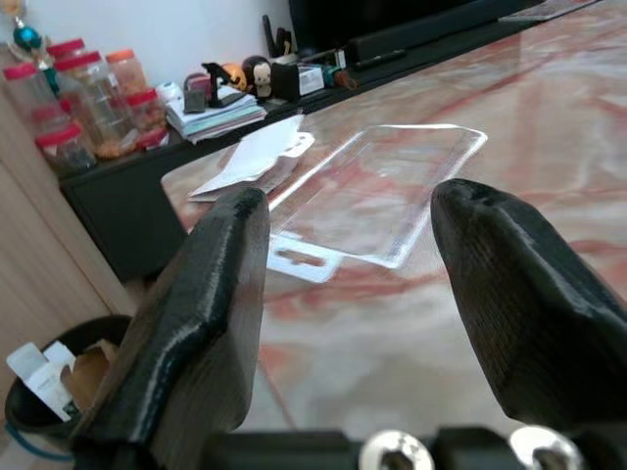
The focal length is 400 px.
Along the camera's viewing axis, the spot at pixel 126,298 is 1.129 metres out.
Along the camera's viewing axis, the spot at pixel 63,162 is 0.997 metres out.
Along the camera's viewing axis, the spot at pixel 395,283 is 0.216 metres out.
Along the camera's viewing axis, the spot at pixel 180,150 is 1.067 metres out.
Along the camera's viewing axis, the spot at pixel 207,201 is 0.349 metres out.
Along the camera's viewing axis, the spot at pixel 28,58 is 1.164 metres out.
